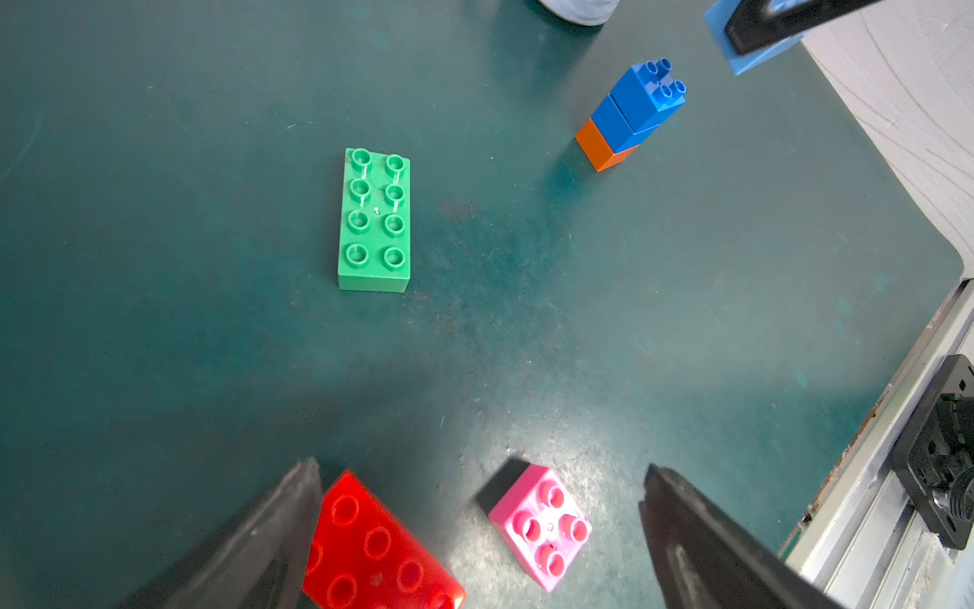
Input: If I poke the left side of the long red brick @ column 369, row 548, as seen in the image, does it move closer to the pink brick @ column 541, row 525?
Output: yes
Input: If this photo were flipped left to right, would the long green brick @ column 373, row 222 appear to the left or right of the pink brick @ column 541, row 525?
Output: right
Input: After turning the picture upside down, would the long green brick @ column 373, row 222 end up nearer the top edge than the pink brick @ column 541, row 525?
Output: no
